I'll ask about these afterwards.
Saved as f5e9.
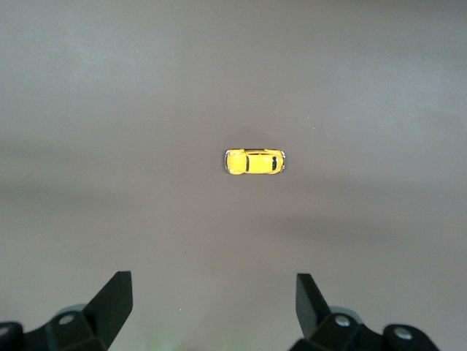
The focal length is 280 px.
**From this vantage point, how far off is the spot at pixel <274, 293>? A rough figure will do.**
62cm.

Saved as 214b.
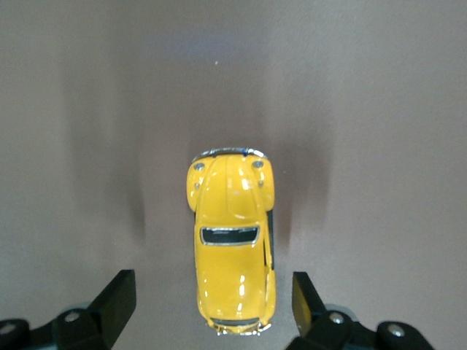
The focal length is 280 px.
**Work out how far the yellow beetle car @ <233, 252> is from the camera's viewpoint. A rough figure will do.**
14cm.

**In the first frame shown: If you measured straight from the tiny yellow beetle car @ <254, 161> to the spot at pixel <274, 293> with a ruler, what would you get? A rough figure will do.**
31cm.

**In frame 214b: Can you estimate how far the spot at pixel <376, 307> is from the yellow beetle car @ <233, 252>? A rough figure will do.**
11cm.

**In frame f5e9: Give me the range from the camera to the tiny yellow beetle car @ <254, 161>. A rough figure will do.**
51cm.

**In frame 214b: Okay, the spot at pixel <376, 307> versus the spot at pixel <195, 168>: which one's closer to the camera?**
The spot at pixel <195, 168>.

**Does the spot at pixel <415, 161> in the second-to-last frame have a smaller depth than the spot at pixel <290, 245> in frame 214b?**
No.

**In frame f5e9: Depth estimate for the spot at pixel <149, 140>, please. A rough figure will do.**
54cm.

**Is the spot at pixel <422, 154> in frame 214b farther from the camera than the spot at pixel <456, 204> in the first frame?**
No.

